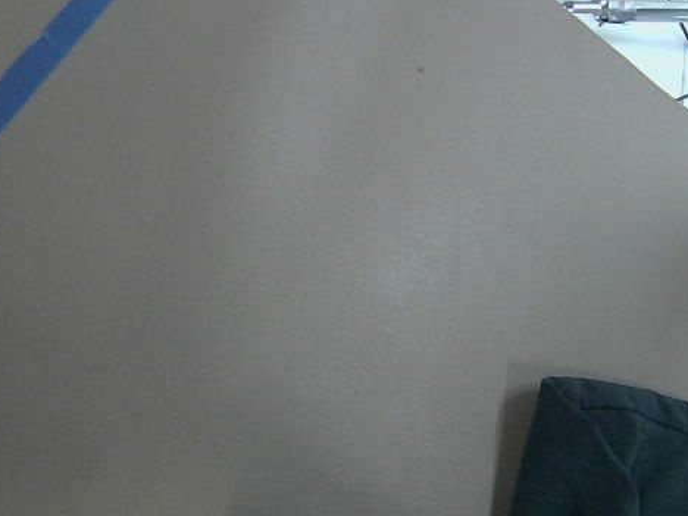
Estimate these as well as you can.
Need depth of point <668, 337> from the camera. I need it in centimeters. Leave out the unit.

32.8

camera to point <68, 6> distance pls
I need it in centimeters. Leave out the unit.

23.4

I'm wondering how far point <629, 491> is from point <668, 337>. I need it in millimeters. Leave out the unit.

94

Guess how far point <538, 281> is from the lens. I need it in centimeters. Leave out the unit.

29.8

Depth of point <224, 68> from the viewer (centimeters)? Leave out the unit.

25.6

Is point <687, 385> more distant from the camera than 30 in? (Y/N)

N

